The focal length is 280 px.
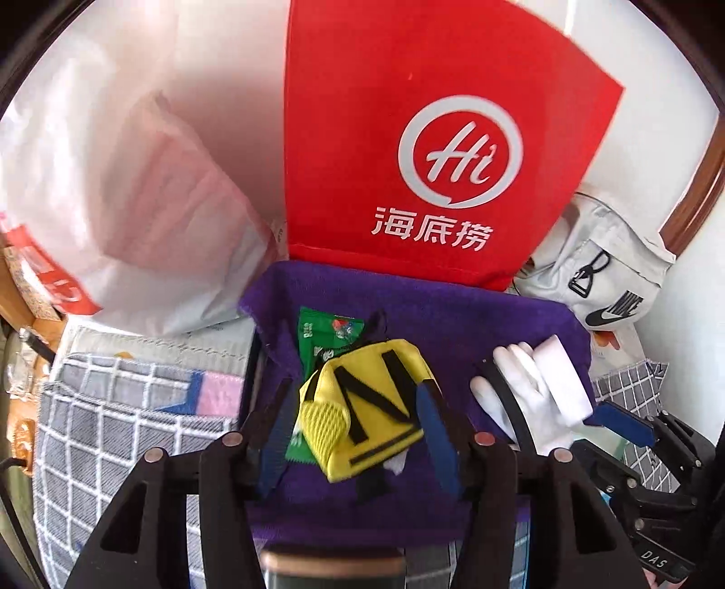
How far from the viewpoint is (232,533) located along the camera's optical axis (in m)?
0.042

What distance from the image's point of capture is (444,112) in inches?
4.87

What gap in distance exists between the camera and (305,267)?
22.9cm

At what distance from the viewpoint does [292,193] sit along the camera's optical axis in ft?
0.592

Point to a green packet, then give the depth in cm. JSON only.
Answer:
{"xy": [324, 338], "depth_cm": 22.7}

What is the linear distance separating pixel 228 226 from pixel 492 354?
0.253 meters

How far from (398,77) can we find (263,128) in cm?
15.7

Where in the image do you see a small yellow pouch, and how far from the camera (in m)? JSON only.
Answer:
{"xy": [376, 408], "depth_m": 0.176}

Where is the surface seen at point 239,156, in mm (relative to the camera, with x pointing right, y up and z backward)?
(-118, 157, -225)

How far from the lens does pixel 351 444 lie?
0.157 m

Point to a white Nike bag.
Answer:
[607, 272]

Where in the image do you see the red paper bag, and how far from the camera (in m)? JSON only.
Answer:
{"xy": [422, 145], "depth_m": 0.144}

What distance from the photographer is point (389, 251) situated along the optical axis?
0.737ft

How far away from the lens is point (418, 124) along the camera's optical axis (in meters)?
0.132

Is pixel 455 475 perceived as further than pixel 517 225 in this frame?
No

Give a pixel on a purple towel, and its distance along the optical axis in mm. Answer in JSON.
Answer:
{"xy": [435, 313], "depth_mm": 255}

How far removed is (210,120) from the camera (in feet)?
0.632

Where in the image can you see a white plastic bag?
(113, 190)

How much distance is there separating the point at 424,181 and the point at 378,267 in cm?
9.1

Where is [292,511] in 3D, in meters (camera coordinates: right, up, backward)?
(-0.045, -0.134, -0.152)

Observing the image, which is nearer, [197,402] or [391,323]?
[197,402]

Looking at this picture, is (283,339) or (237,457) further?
(283,339)

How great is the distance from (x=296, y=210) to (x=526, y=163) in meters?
0.171
